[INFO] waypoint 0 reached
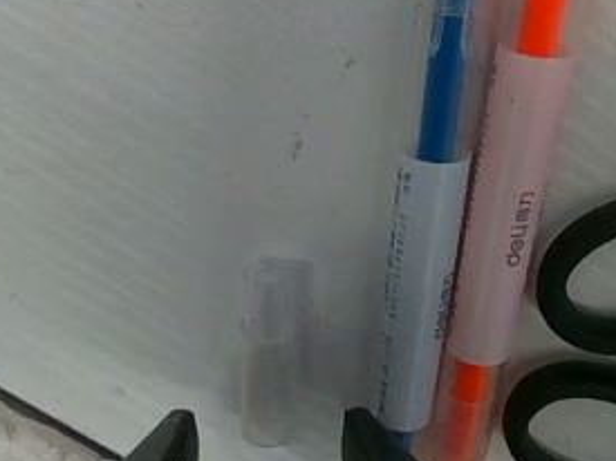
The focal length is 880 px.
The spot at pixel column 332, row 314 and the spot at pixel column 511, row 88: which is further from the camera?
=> the spot at pixel column 332, row 314
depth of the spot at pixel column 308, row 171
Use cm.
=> 13.3 cm
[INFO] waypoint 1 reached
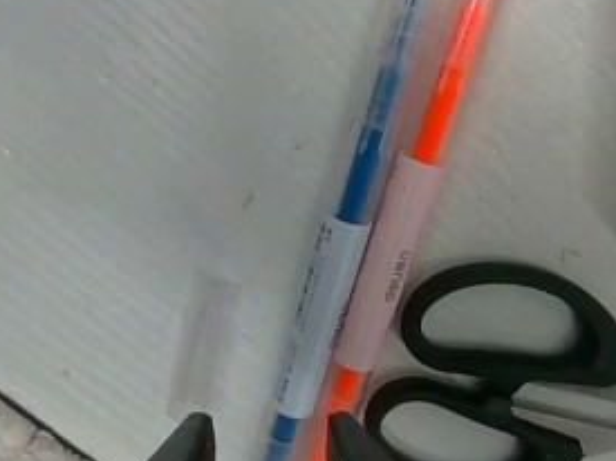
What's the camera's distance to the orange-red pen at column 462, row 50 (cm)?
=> 16.7 cm
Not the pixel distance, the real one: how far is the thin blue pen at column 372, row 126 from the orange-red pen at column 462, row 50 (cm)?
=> 2.2 cm
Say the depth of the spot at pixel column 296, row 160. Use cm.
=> 17.9 cm
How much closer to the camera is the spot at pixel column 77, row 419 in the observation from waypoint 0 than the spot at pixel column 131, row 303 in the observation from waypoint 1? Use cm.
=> 2.7 cm
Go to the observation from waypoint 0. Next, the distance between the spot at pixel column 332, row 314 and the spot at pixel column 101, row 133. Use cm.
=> 4.6 cm
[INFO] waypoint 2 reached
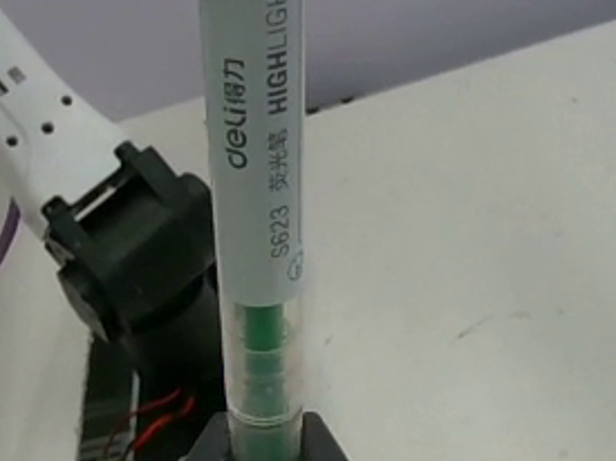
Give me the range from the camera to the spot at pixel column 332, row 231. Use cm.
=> 60.3 cm
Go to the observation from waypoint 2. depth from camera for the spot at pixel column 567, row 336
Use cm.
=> 48.1 cm
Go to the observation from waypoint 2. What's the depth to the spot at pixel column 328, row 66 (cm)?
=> 74.5 cm
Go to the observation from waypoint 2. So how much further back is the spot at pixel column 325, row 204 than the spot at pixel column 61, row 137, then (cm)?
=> 18.7 cm
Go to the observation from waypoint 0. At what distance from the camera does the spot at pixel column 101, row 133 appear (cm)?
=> 13.5 cm
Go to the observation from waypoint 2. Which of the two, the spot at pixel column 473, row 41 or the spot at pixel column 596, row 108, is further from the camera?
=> the spot at pixel column 473, row 41
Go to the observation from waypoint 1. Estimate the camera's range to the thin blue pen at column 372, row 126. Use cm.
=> 17.3 cm
